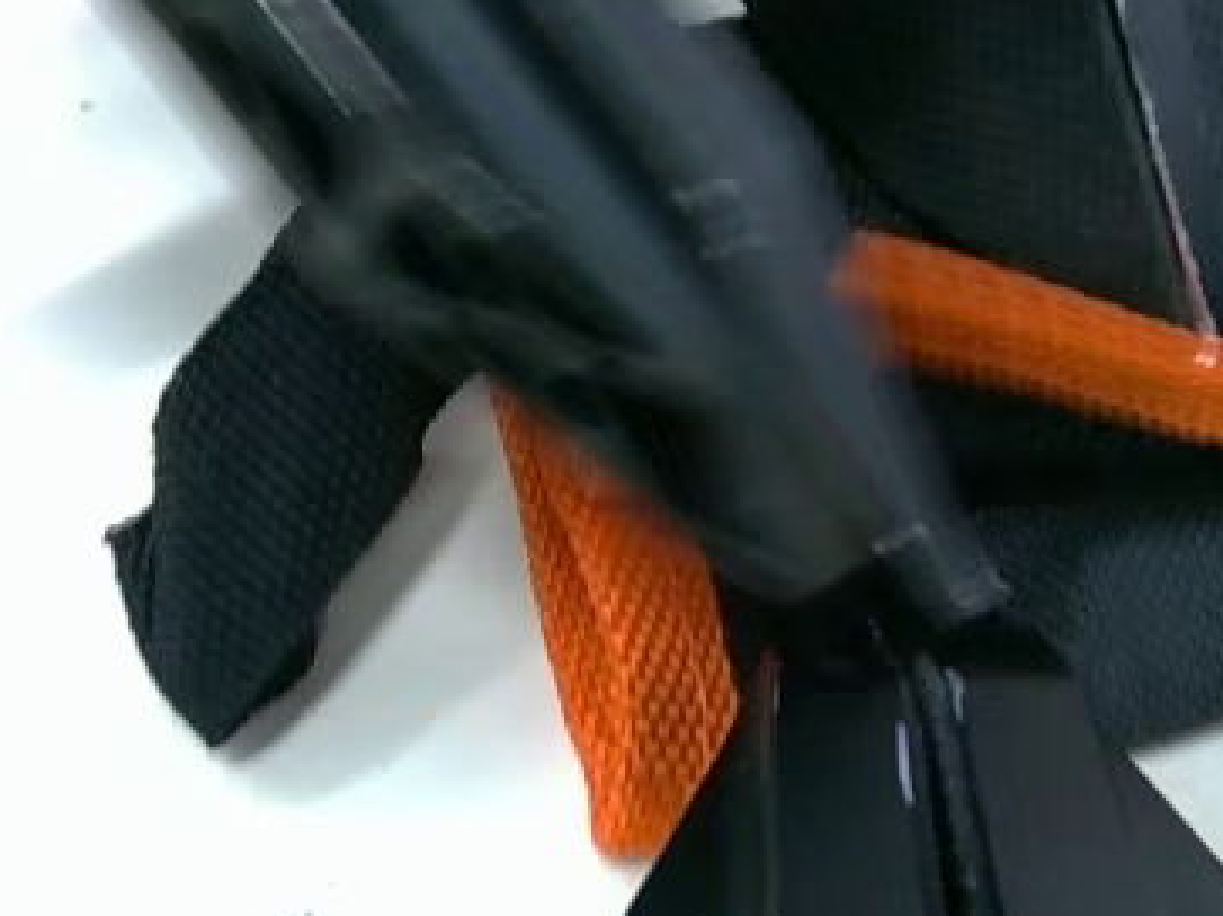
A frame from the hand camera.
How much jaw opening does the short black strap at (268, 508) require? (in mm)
18 millimetres.
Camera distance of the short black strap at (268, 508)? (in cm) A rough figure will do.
10 centimetres.
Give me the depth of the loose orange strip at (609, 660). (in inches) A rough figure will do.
4 inches.
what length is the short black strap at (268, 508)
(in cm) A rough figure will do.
3 centimetres.
